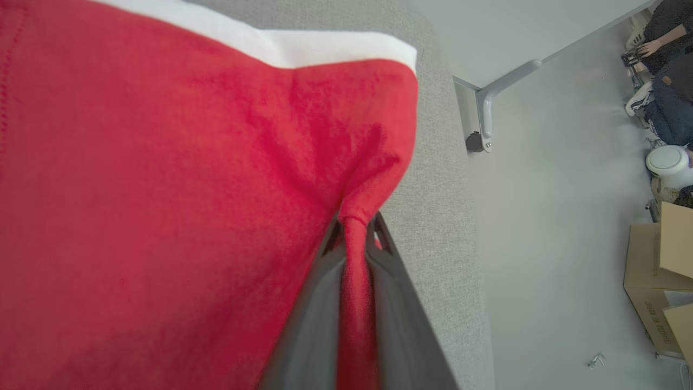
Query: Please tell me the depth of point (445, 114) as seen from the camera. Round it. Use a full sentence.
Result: The distance between the lens and point (445, 114) is 27 cm.
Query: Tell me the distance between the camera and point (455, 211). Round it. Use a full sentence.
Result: Along the camera's viewing axis, point (455, 211) is 25 cm out.
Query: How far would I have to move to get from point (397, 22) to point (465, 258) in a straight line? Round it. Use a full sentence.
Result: The distance from point (397, 22) to point (465, 258) is 24 cm.
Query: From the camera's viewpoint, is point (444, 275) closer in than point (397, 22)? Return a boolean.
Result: True
